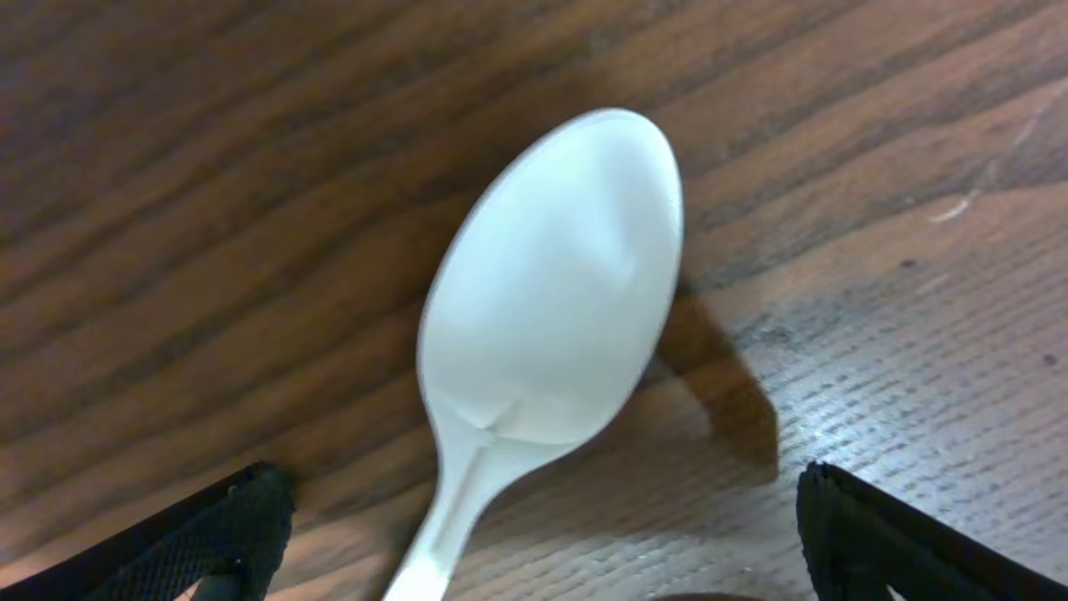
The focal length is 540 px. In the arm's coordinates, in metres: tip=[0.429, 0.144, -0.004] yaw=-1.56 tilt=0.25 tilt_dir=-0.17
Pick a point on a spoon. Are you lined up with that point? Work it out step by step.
Spoon: pixel (559, 284)
Spot straight below the gripper: (531, 477)
Offset right in the picture ≈ 0.004 m
Offset up in the picture ≈ 0.037 m
Picture right, in the arm's axes = (cos(yaw), sin(yaw)) = (cos(-1.56), sin(-1.56)) = (0.011, -1.000)
Picture up, in the arm's axes = (-sin(yaw), cos(yaw)) = (1.000, 0.011)
Move = offset right × picture right + offset up × picture up = 0.004 × (0.011, -1.000) + 0.037 × (1.000, 0.011) = (0.037, -0.004) m
Target = tip + move = (0.429, 0.144) + (0.037, -0.004) = (0.466, 0.140) m
Distance to move = √(0.037² + (-0.004)²) = 0.037 m
Lined up (within 0.02 m)? 0.037 ≥ 0.02, so no
